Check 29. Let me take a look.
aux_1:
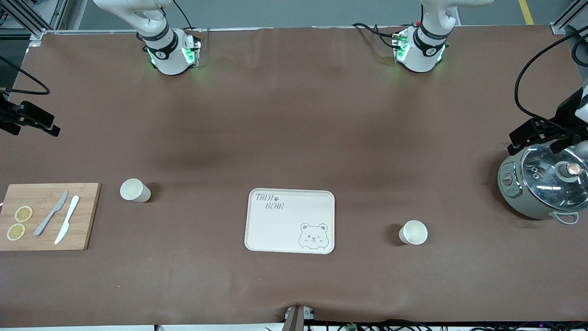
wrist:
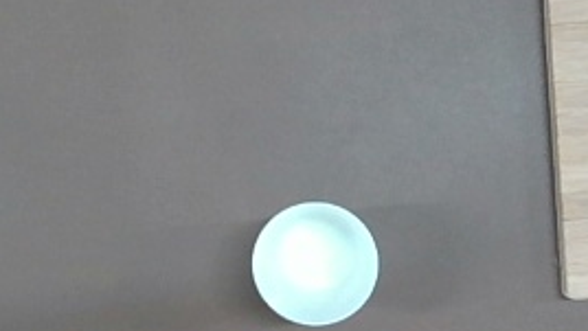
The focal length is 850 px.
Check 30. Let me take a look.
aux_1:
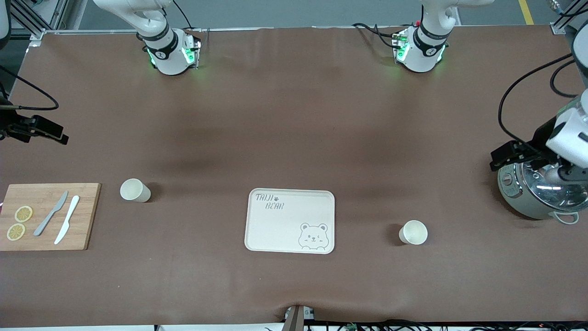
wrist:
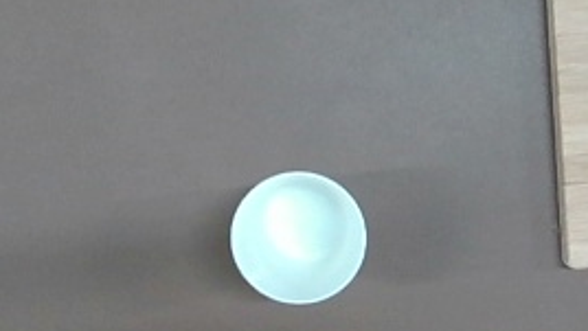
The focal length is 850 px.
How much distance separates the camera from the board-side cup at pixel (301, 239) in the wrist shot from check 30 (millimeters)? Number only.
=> 543
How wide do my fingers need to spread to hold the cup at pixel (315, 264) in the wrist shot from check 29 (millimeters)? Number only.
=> 80
